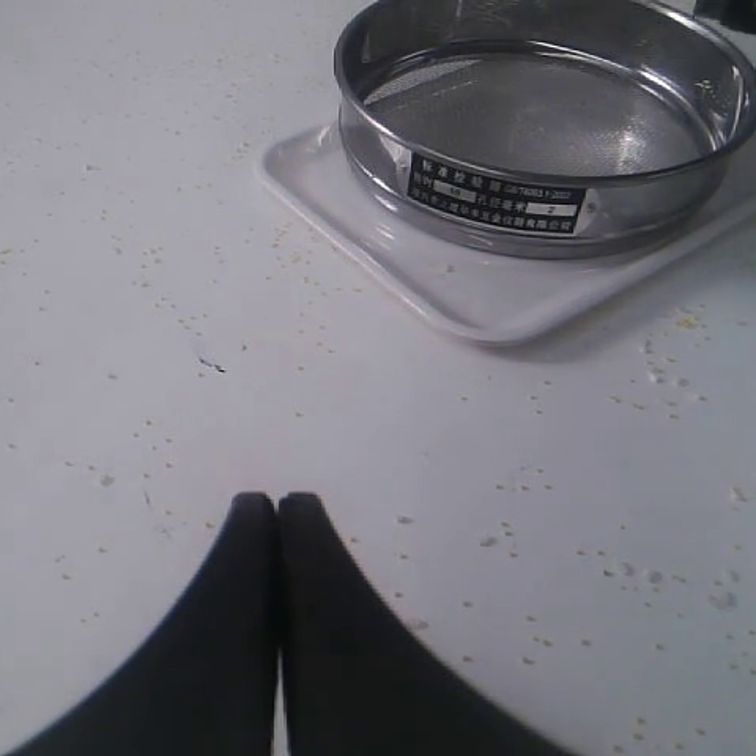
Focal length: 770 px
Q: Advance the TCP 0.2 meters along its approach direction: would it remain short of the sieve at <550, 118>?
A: Yep
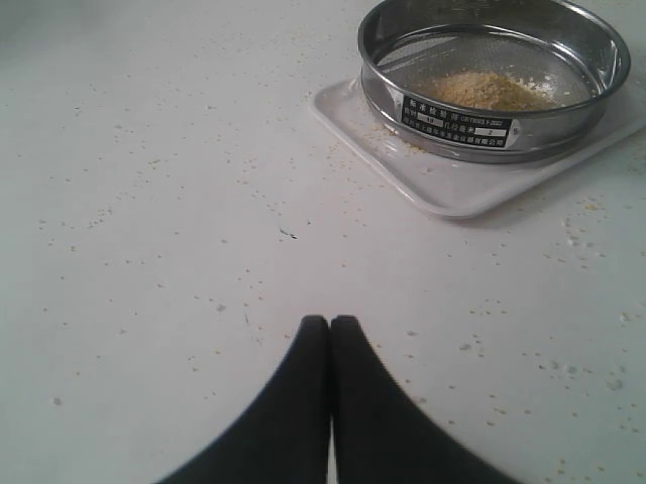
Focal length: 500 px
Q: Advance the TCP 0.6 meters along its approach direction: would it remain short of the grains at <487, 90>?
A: Nope
